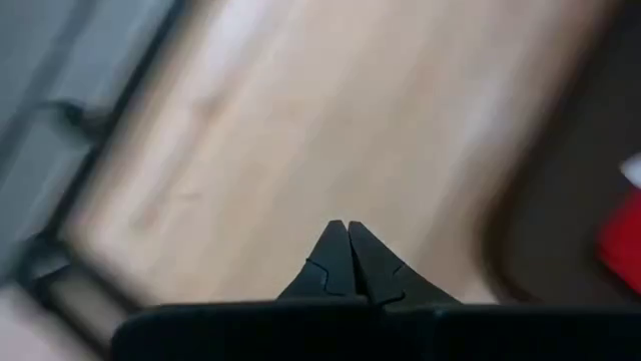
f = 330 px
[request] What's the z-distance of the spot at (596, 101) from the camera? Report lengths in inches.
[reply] Roughly 10.3 inches.
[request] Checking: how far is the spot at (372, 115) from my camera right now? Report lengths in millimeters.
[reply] About 306 millimeters.
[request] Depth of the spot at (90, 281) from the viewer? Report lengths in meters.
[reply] 0.353 meters or so.
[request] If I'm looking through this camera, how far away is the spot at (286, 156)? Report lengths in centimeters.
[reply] Roughly 32.2 centimeters.
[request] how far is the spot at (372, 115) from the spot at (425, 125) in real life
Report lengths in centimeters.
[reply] About 4.9 centimeters, straight-line.
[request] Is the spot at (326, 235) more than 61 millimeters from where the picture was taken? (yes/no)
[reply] yes
